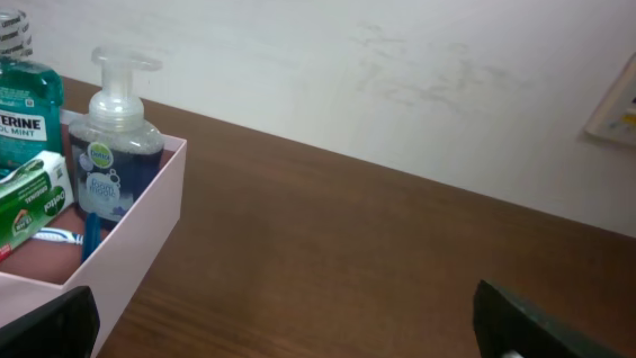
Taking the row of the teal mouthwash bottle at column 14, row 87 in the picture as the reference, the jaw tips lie below it.
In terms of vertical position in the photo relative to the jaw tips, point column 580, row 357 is further down.
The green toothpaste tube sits 10.8 in from the gripper's fingertips.
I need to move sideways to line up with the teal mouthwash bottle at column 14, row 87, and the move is 8.5 in left.
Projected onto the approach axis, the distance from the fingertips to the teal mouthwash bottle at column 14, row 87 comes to 9.0 in.
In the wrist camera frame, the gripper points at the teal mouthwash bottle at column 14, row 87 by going up.
